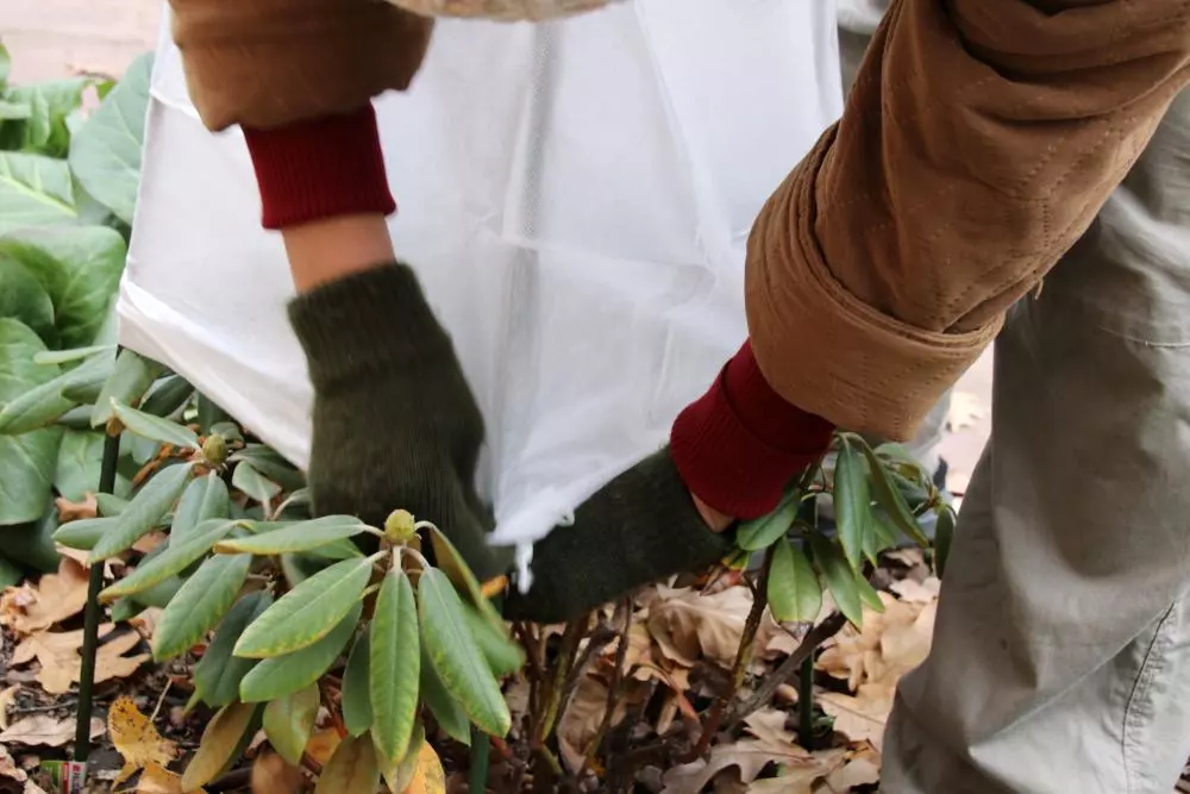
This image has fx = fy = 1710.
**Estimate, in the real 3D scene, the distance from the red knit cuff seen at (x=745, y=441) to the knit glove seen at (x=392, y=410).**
20.7 cm

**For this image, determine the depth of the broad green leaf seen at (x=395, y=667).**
87.2 cm

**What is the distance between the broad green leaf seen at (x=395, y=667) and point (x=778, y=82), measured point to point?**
50.1 cm

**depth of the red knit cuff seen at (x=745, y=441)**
100.0 cm

